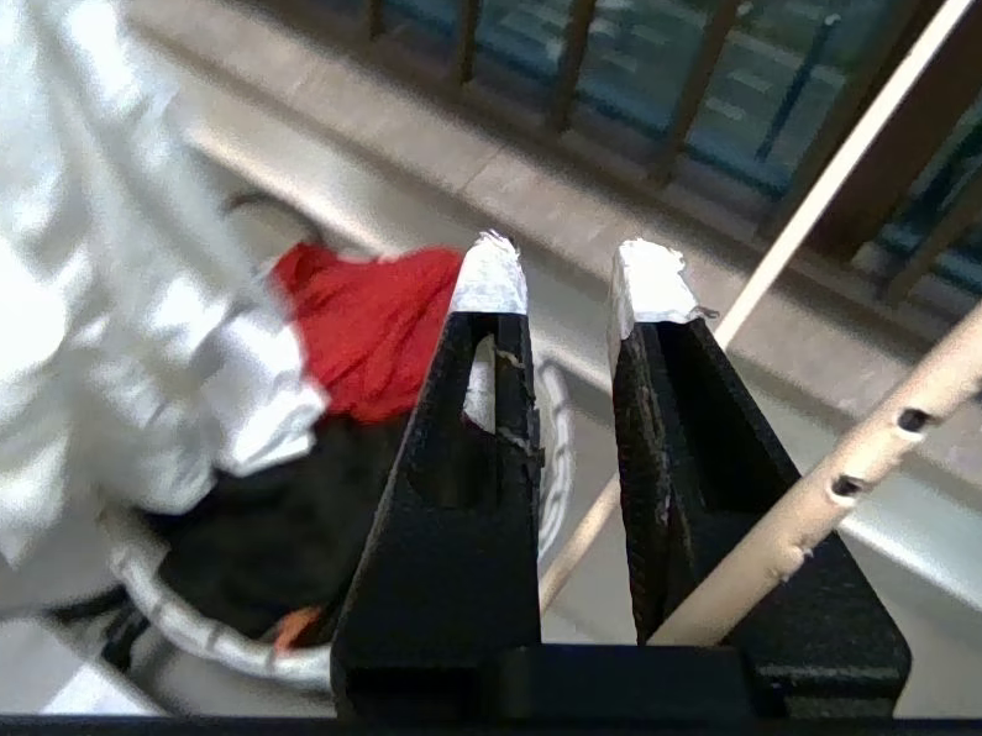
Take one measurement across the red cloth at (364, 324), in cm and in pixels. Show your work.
Physical size ≈ 14.4 cm
Opposite edges: (361, 421), (367, 262)
Size in the image = √((367 − 361)² + (421 − 262)²) = 159 px
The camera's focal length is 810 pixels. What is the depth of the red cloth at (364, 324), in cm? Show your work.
Depth = focal length × physical size / size in the image = 810 × 14.4 / 159 = 73.4 cm
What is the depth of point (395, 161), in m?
0.930
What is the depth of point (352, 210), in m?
1.095
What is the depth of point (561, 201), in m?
0.908
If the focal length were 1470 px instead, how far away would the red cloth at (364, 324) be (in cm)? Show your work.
Depth = focal length × physical size / size in the image = 1470 × 14.4 / 159 = 133.1 cm
